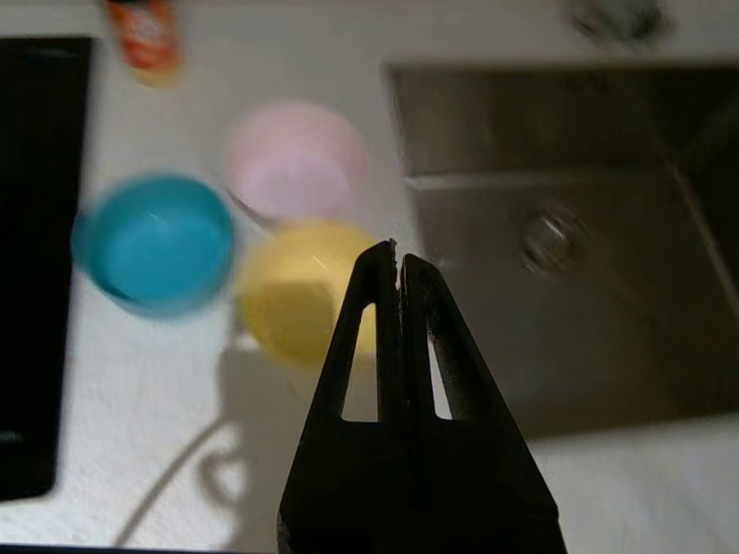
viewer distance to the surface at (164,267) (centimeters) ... 44.4
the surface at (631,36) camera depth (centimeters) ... 61.5
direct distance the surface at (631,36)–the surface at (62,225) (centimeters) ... 63.0
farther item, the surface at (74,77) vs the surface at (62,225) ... surface at (74,77)
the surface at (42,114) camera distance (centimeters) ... 49.8
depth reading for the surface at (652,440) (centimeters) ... 43.0
